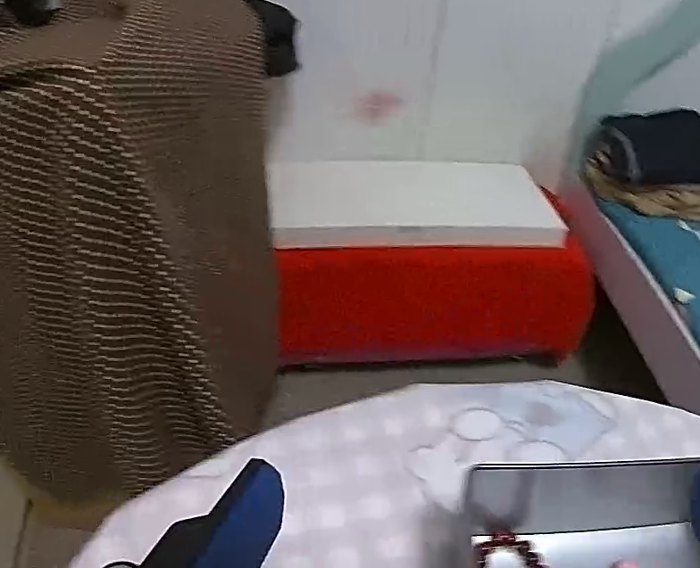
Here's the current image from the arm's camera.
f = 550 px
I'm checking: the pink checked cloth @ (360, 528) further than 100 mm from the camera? Yes
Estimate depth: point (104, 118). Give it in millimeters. It's 443 mm away.
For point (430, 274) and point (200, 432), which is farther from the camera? It would be point (430, 274).
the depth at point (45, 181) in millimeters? Its depth is about 460 mm.
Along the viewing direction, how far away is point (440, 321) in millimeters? Point (440, 321) sits about 1145 mm away.
